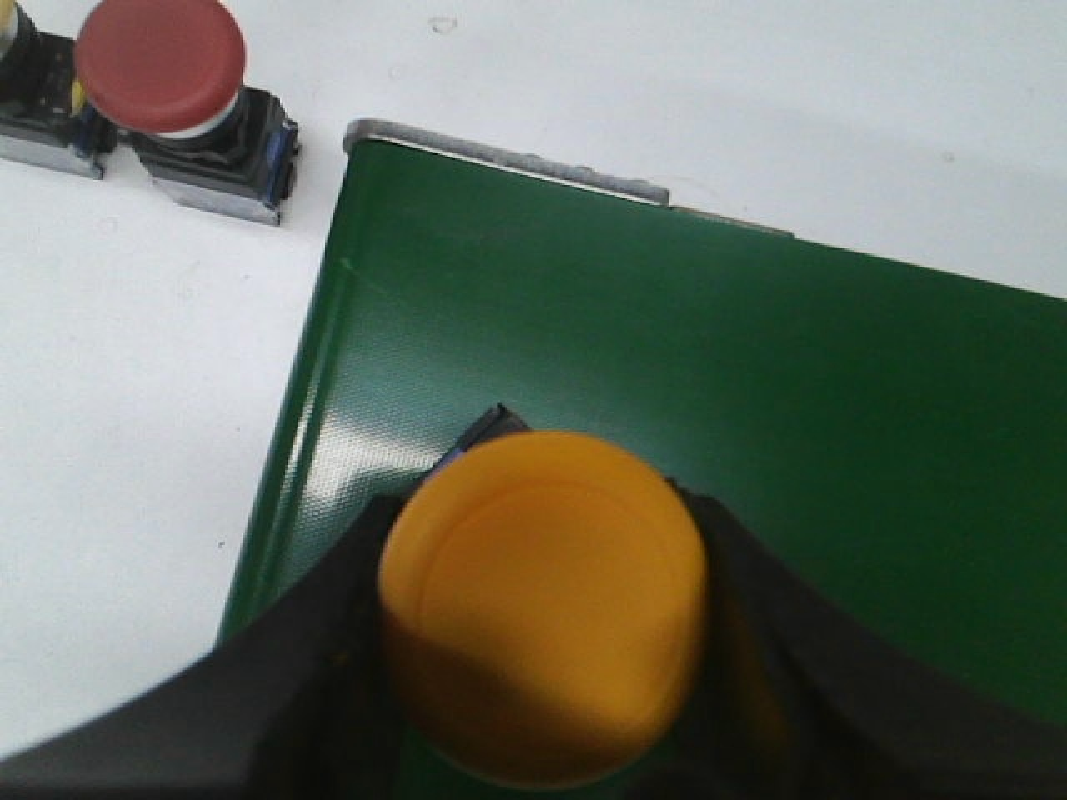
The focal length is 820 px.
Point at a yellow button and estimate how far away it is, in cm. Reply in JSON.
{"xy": [546, 565], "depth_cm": 9.8}
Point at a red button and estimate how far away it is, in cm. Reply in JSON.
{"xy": [160, 62], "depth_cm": 19.1}
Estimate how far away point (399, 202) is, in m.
0.20
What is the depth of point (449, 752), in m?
0.10
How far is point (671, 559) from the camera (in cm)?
10.0
